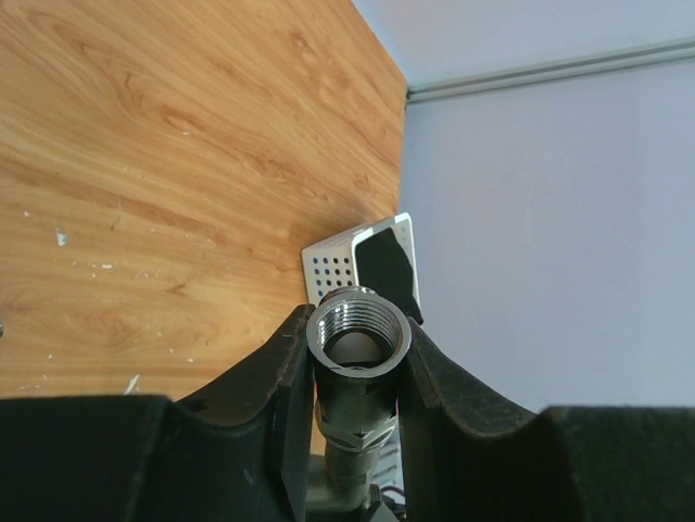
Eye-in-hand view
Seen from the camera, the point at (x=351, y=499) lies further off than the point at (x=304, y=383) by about 6.0 cm.
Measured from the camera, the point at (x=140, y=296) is 40.8 cm away.
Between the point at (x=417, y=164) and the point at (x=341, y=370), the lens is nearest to the point at (x=341, y=370).
